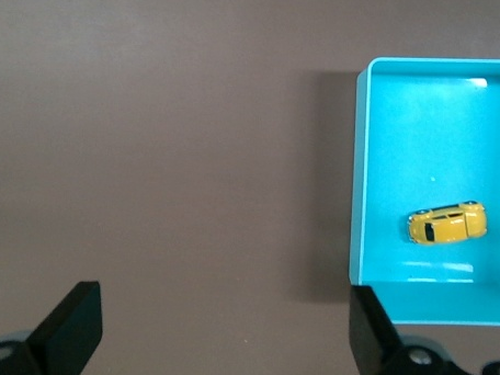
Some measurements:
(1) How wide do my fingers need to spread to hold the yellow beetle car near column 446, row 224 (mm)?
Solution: Around 46 millimeters
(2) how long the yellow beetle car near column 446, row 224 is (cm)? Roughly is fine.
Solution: Around 10 centimeters
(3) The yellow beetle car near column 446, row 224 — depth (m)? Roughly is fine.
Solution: Around 0.57 meters
